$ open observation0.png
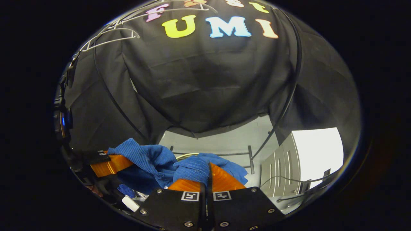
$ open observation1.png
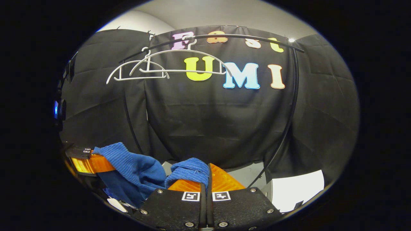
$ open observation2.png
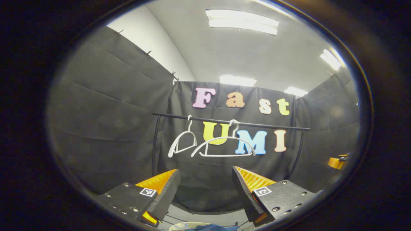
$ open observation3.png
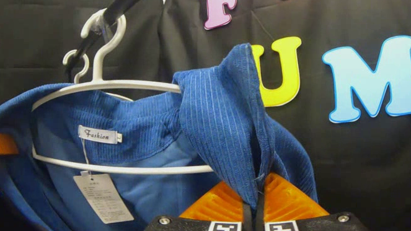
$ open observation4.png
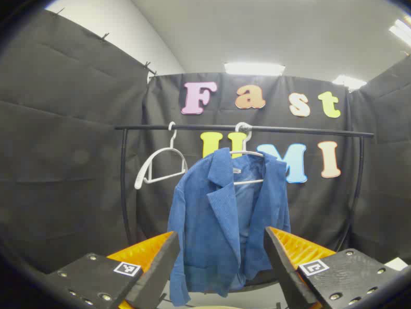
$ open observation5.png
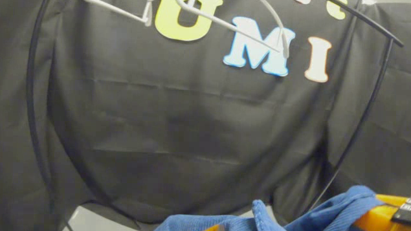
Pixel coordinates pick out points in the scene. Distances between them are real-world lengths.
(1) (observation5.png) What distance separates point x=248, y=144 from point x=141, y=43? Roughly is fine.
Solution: 75cm or so.
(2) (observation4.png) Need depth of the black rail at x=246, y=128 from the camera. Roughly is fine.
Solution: That's 47cm.
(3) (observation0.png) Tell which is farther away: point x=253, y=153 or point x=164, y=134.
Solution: Point x=164, y=134 is deeper.
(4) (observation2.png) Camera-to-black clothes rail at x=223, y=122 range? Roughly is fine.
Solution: The camera is 50cm from the black clothes rail at x=223, y=122.
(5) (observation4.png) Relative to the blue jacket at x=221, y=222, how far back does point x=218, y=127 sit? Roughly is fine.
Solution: Estimated 16cm.
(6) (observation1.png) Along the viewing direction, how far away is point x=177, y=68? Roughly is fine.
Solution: Estimated at 97cm.
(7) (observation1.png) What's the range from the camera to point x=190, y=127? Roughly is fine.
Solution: Estimated at 108cm.
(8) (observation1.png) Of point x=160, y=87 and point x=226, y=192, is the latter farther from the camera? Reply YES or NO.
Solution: NO.
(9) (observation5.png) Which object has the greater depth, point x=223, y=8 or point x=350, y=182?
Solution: Point x=350, y=182 is the farther one.
